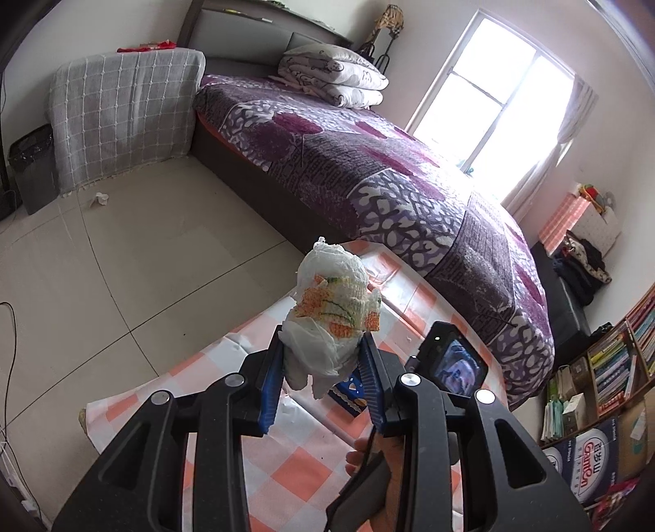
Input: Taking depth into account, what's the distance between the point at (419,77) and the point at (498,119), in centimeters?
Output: 88.2
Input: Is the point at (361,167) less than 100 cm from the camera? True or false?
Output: True
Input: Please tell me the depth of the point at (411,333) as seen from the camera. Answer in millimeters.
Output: 432
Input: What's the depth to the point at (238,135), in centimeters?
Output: 75.6
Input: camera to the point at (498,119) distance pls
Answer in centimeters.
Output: 164.5
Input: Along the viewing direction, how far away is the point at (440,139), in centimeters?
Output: 215.7
